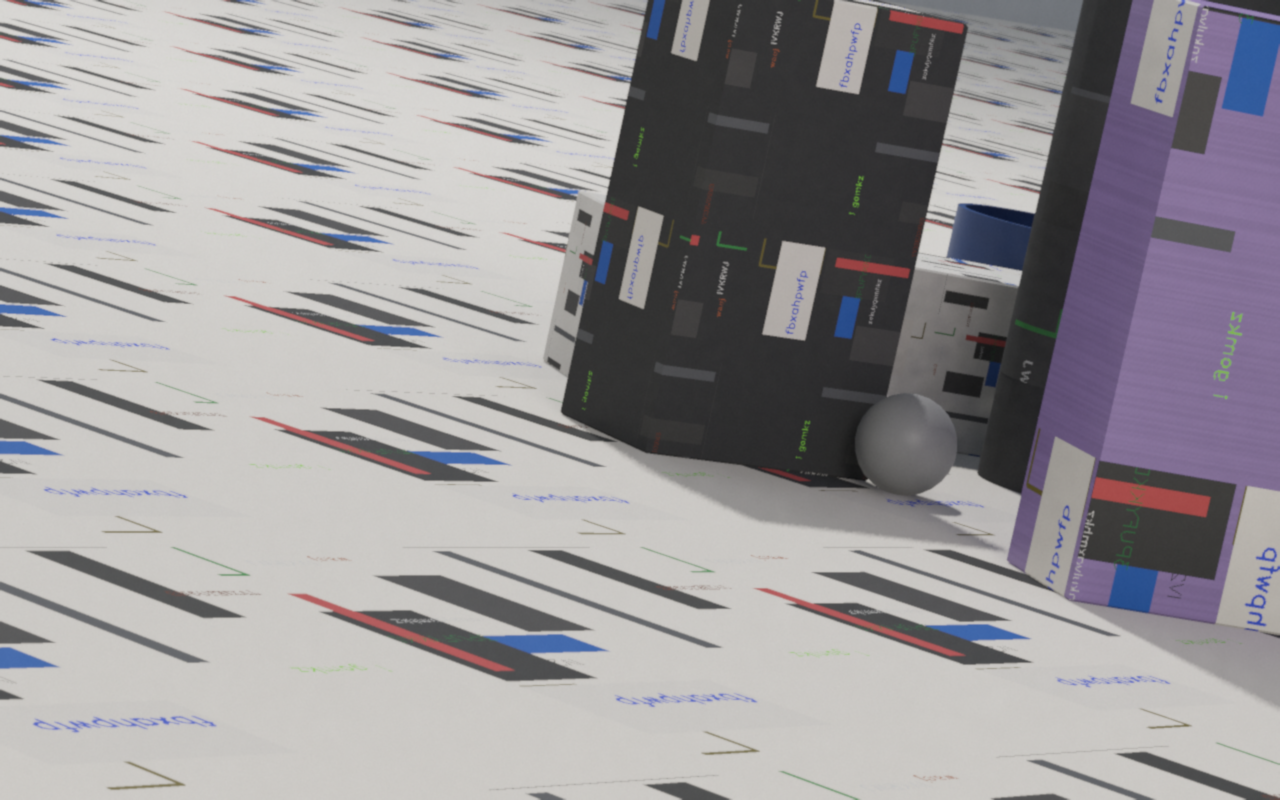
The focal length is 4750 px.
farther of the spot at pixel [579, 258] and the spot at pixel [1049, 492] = spot at pixel [579, 258]
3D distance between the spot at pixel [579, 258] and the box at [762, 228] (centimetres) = 18
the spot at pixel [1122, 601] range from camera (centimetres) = 153
